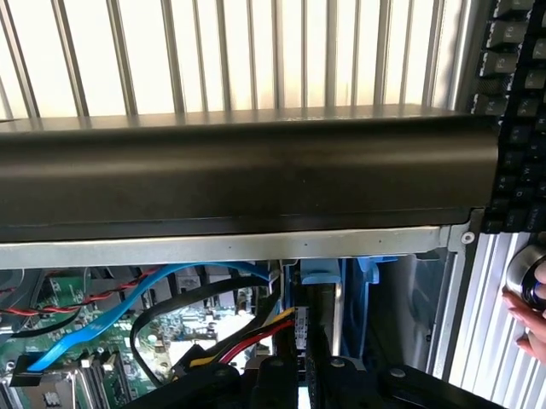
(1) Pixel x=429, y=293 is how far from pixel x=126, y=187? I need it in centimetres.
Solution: Estimated: 14.2 centimetres.
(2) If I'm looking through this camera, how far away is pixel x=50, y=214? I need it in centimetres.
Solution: I'd estimate 11.9 centimetres.
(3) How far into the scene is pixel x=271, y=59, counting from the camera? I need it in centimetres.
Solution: The depth is 26.0 centimetres.
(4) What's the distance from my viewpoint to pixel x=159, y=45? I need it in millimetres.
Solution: Estimated at 255 millimetres.
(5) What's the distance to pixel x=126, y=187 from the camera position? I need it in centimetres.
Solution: The camera is 11.7 centimetres from pixel x=126, y=187.
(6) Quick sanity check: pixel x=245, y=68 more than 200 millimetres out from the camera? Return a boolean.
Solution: true
